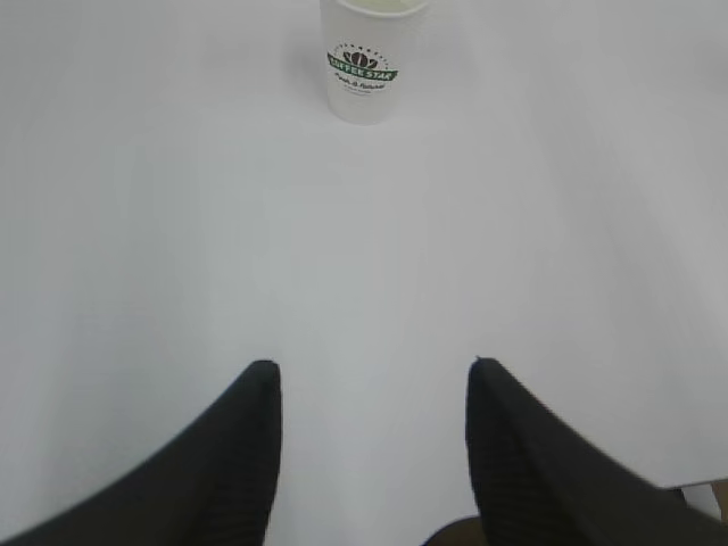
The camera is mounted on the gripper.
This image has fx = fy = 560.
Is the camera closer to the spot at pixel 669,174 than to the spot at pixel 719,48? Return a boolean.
True
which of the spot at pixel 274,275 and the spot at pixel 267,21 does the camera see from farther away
The spot at pixel 267,21
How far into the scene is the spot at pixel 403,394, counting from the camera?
360 millimetres
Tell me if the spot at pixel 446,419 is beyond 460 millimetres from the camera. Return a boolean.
False
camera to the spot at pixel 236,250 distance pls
402 millimetres
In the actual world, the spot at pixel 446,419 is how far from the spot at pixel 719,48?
498 millimetres
